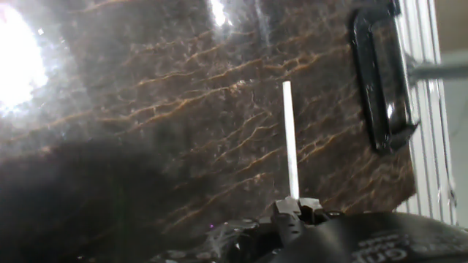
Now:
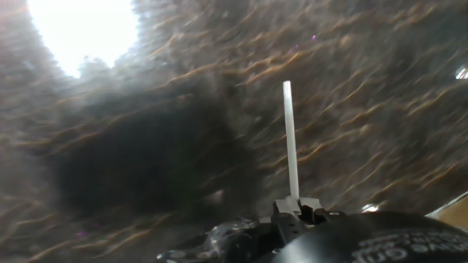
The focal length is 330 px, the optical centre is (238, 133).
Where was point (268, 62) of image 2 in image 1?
[152, 110]
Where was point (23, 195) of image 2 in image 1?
out of view
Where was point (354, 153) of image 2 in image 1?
[250, 202]
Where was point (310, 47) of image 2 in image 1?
[198, 95]
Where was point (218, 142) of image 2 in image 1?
[93, 199]
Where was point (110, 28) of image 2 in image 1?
out of view
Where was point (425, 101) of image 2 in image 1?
[315, 147]
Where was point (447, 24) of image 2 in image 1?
[329, 76]
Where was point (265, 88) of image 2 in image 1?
[150, 137]
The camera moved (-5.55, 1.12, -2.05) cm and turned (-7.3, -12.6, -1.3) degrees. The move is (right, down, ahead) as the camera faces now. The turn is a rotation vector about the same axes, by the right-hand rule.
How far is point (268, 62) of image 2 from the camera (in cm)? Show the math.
In image 1: (152, 110)
Lens distortion: small
Without the rotation = (152, 110) rotated by (7.3, 12.6, 1.3) degrees = (227, 67)
Parallax in x = 227 - 268 = -41 px
Pixels from centre = 227 - 238 = -11 px
Depth = (focal length * move right - pixels from centre * move ahead) / parallax = (330 * (-5.55) - (-11) * (-2.05)) / (-41) = (-1831.5 - 22.55) / (-41) = -1854.05 / (-41) = 45.2 cm
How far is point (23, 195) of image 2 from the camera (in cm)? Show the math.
In image 1: out of view, so can't triangulate
Depth ~ 39.0 cm
